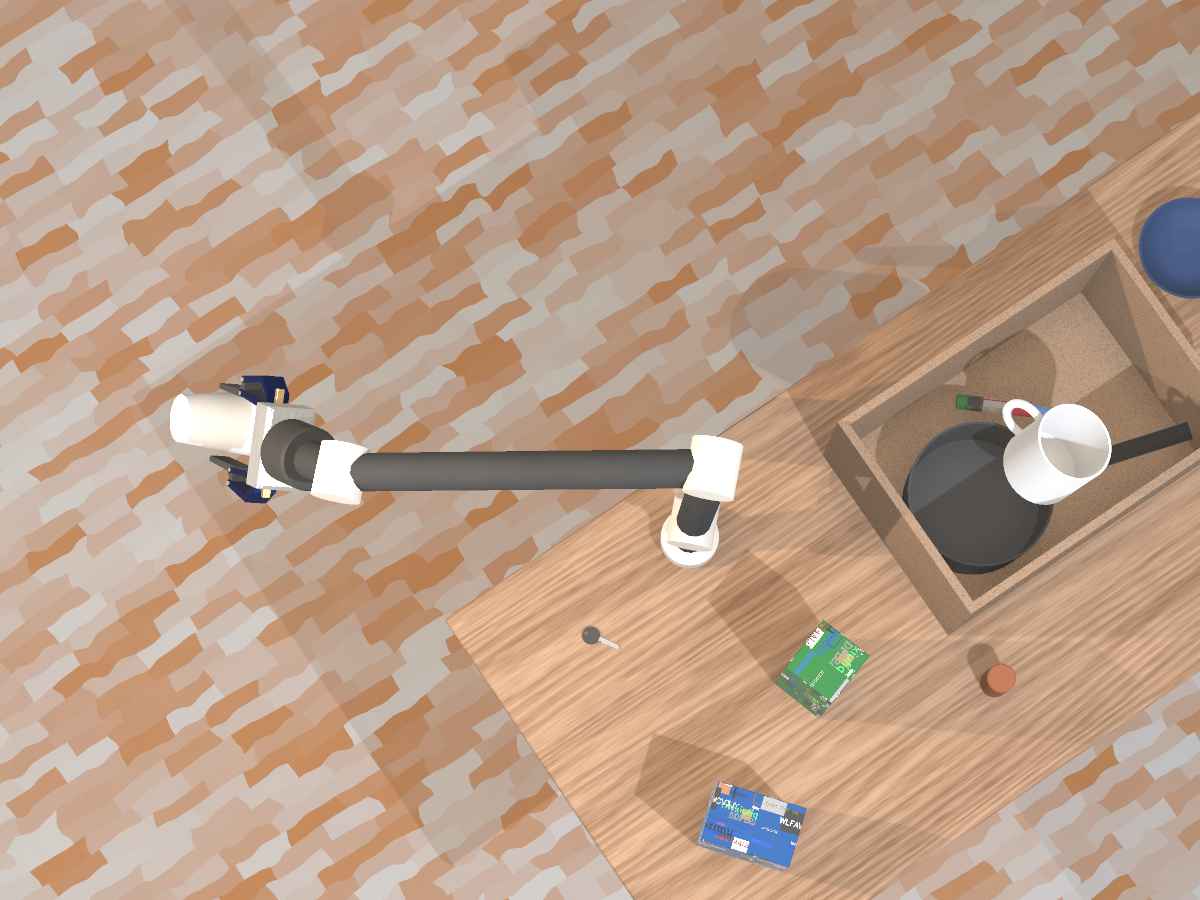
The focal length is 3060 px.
I want to know how far the cylinder seen at (998, 680) is from the camera. [m] A rough figure will do.
3.5 m
Depth estimate for the cup seen at (213, 421), please. [m] A rough figure will do.
3.4 m
Compared with the box seen at (821, 669), is the point at (340, 431) farther from the camera? Return a boolean.
true
